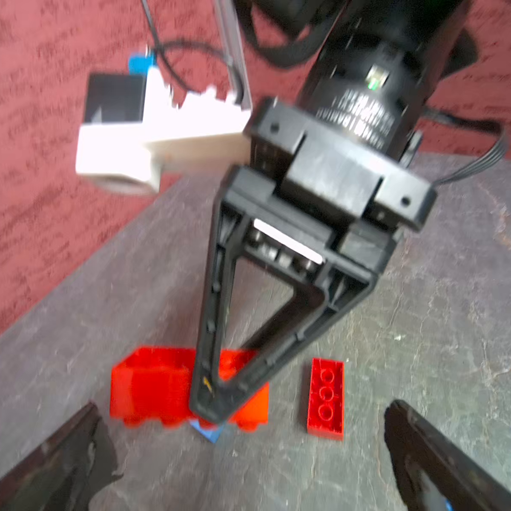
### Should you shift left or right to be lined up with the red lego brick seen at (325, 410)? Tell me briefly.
Right, I think.

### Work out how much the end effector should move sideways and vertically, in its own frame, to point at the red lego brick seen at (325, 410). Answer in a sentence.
It's 7.7 centimeters to the right and 16.0 centimeters down in the gripper's frame.

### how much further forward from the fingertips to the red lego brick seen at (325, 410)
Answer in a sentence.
That'd be 11.8 centimeters.

